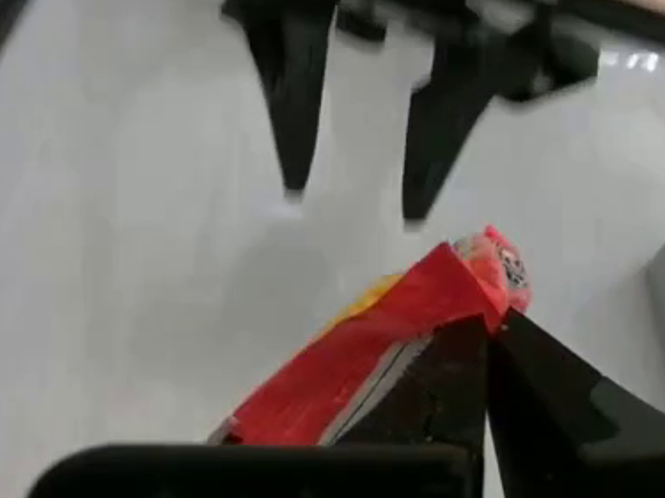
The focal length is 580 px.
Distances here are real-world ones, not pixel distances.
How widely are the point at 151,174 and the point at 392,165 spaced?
14.9cm

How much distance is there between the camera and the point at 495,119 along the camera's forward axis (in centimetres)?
44.4

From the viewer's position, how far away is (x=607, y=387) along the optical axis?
0.220ft

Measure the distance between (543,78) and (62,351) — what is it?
0.236 metres

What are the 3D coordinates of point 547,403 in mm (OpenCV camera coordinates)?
(25, 18, 65)

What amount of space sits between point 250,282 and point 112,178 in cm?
9.4

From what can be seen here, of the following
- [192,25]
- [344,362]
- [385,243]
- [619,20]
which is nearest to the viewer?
[344,362]

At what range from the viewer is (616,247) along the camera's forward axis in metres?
0.395

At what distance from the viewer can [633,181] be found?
44.8 cm

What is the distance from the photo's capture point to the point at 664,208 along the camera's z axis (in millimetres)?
438

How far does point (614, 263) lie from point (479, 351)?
0.352 meters

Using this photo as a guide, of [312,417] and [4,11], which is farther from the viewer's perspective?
[4,11]

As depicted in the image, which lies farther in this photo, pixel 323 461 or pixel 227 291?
pixel 227 291

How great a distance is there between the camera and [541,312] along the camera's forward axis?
13.46 inches

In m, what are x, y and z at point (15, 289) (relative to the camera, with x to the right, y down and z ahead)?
(-0.137, 0.017, 0.276)

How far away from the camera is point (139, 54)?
38.4cm

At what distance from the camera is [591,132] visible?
1.547 ft

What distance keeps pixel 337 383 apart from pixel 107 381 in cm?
18.5

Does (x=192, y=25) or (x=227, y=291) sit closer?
(x=227, y=291)

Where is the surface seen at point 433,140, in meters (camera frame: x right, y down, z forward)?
(0.039, -0.042, 0.219)

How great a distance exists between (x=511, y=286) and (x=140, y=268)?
0.231 m

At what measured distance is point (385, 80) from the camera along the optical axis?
436 millimetres

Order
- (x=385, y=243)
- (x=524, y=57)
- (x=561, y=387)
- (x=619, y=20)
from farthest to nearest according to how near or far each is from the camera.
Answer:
1. (x=619, y=20)
2. (x=385, y=243)
3. (x=524, y=57)
4. (x=561, y=387)
